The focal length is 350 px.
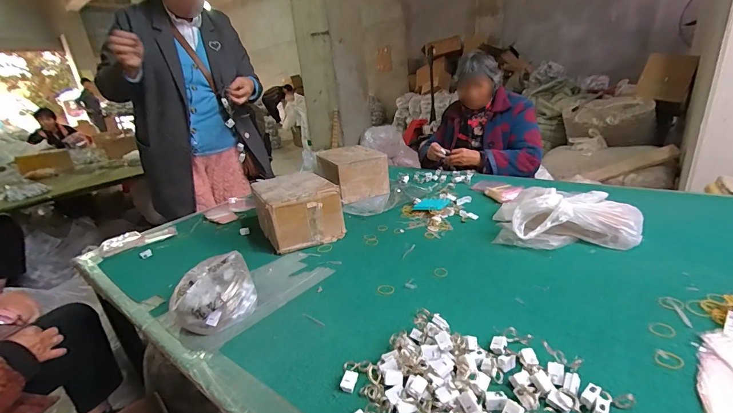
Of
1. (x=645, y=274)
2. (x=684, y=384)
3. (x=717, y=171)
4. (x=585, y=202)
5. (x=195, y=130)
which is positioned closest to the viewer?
(x=684, y=384)

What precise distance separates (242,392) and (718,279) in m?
0.873

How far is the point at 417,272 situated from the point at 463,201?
1.446ft

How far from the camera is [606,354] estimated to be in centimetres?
51.6

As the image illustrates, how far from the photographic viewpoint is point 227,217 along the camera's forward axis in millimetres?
1218

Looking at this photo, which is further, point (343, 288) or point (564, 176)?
point (564, 176)

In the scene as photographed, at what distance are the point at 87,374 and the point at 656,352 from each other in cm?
135.1

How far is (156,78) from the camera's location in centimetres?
114.2

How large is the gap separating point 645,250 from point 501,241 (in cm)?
29.9

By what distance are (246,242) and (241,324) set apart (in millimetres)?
454

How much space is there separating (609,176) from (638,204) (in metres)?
1.656

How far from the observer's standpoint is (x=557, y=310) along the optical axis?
62.3 centimetres

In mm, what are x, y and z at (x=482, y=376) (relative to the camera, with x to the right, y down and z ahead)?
(160, 235, 477)

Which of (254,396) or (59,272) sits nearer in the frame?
(254,396)

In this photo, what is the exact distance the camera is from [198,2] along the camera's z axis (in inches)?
45.30

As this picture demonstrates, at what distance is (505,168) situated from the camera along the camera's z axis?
142.0cm

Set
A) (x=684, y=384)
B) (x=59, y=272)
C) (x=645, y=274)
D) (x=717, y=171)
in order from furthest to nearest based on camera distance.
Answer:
(x=59, y=272) → (x=717, y=171) → (x=645, y=274) → (x=684, y=384)

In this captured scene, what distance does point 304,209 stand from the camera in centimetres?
92.3

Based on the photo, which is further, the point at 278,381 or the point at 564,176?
the point at 564,176

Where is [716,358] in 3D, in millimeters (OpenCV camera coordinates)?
(496, 216, 490)

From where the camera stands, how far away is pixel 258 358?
595 millimetres

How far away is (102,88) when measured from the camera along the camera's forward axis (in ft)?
3.455

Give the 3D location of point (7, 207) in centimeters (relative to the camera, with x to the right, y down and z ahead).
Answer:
(-195.9, 0.5, 188.9)
